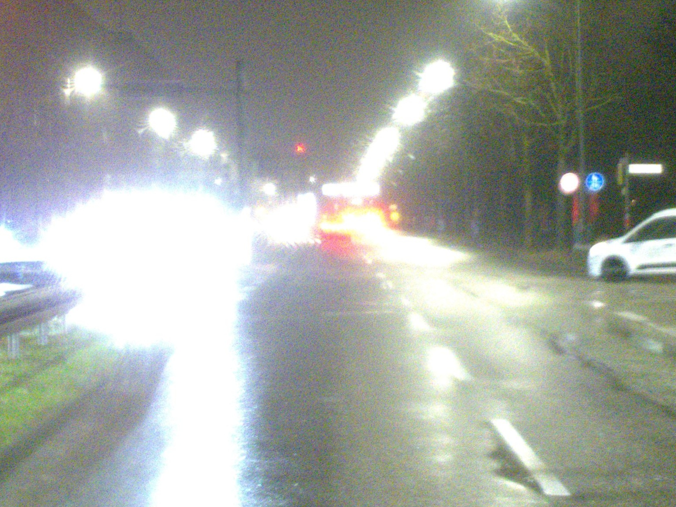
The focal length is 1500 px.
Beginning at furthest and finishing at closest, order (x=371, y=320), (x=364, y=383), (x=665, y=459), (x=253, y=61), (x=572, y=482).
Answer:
(x=253, y=61) > (x=371, y=320) > (x=364, y=383) > (x=665, y=459) > (x=572, y=482)

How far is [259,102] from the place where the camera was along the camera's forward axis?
45355 millimetres

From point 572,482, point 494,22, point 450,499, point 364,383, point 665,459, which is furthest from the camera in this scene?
point 494,22

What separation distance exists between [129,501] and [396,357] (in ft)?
28.3

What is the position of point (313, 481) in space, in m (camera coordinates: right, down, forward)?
(-0.15, 1.37, 9.05)

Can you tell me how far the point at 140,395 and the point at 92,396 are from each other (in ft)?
4.06

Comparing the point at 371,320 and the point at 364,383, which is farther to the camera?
the point at 371,320

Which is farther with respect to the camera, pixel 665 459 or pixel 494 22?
pixel 494 22

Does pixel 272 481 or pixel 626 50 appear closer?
pixel 272 481

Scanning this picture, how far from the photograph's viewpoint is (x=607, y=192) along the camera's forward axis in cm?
5252

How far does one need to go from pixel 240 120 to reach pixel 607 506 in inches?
1362

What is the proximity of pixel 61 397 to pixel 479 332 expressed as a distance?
29.8ft

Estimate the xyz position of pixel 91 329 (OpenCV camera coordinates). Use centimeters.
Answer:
(-284, 86, 1730)

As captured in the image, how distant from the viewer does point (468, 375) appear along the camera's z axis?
14882mm

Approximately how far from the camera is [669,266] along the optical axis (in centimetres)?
3462

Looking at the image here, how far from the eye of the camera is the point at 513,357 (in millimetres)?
16814

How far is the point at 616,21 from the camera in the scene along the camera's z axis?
193 feet

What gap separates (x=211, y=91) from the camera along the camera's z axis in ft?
150

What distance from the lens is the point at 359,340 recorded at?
1898 cm

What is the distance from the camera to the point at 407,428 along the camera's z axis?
36.9ft

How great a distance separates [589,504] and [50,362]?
6433 millimetres

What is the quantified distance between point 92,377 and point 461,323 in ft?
31.2

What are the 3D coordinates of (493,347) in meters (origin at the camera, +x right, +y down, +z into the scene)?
(1.82, 1.09, 17.54)
